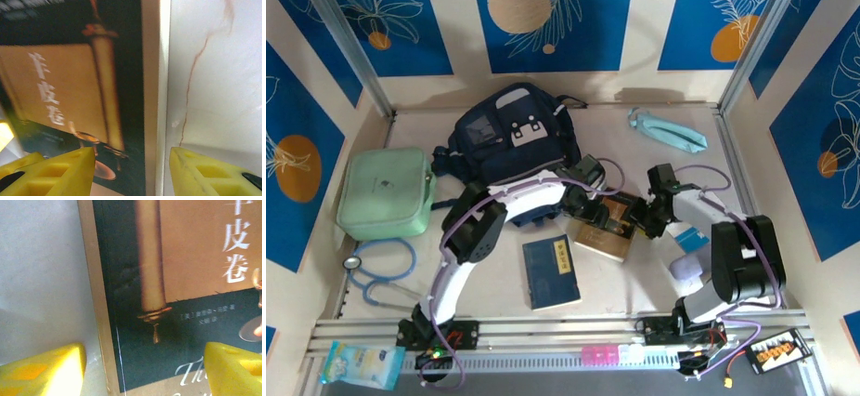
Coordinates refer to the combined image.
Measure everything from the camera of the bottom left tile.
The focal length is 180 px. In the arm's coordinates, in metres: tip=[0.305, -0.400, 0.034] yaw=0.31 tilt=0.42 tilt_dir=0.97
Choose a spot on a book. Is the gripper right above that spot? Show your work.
Book: pixel (187, 266)
Going straight down, the gripper lands at: (144, 352)
Error right in the picture ~ 0.020 m
Error up in the picture ~ 0.044 m
Picture right, in the arm's axes = (cos(yaw), sin(yaw)) = (cos(0.31), sin(0.31)) = (0.952, 0.305)
Picture up, in the arm's axes = (-sin(yaw), cos(yaw)) = (-0.305, 0.952)
Move = error right * picture right + error up * picture up = 0.020 * (0.952, 0.305) + 0.044 * (-0.305, 0.952) = (0.006, 0.048) m
Target = tip + move = (0.305, -0.400) + (0.006, 0.048) = (0.311, -0.352) m
Distance to move = sqrt(0.006**2 + 0.048**2) = 0.048 m
Lined up (within 0.02 m)? 0.048 >= 0.02, so no
